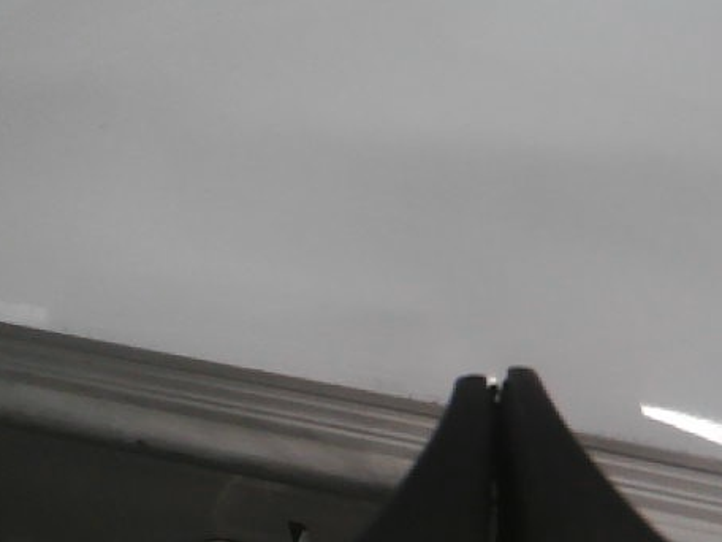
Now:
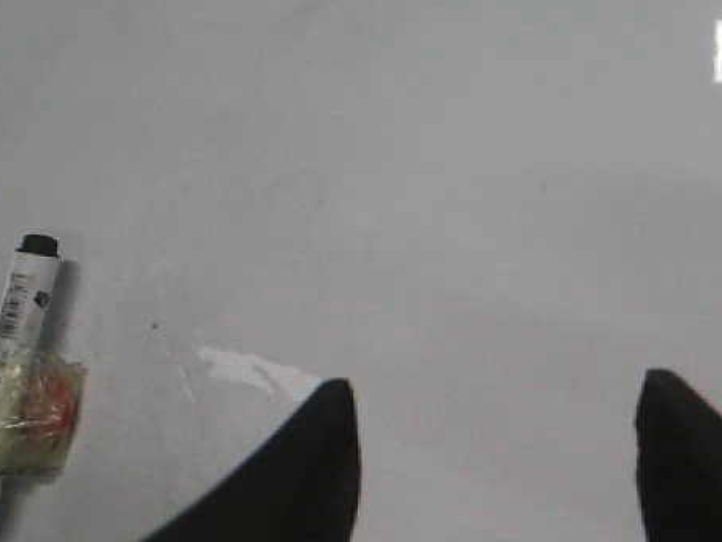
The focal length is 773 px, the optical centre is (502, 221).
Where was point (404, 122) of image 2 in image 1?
out of view
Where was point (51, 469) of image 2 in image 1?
out of view
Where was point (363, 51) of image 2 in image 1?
out of view
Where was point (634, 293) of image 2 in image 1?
out of view
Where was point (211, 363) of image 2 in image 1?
out of view
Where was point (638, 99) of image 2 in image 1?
out of view
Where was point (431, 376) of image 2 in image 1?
out of view
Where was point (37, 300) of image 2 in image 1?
out of view
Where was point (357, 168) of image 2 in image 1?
out of view
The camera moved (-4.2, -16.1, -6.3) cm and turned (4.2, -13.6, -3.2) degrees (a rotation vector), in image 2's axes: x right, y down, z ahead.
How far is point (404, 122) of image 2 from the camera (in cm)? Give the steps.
Same point in image 1: out of view, so can't triangulate
Estimated depth ≈ 31.9 cm
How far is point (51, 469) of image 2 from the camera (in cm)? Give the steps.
Same point in image 1: out of view, so can't triangulate
Estimated depth ≈ 33.8 cm
